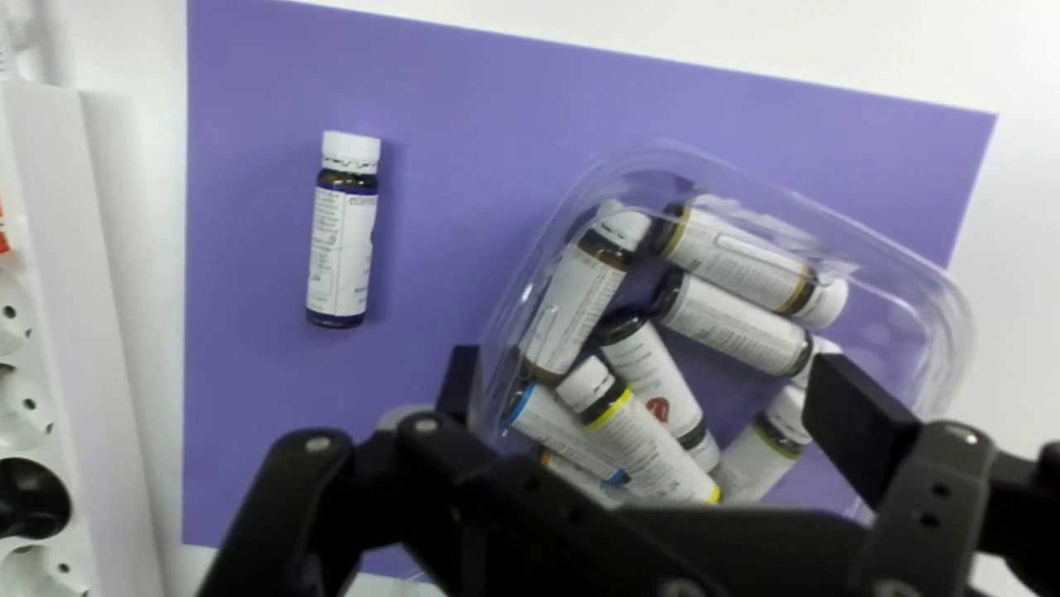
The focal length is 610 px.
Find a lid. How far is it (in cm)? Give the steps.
Position in the image: (623, 226)
Endpoints: (596, 212), (644, 236)
Span in pixels = √((644 − 596)² + (236 − 212)²) = 54 px
Actual span ≈ 2.1 cm
Distance = focal length × actual span ÷ span in pixels = 610 × 2.1 ÷ 54 = 23.7 cm
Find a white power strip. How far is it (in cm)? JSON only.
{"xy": [68, 419], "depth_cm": 25.2}
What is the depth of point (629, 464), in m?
0.249
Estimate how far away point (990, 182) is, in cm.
25.0
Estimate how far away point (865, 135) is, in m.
0.247
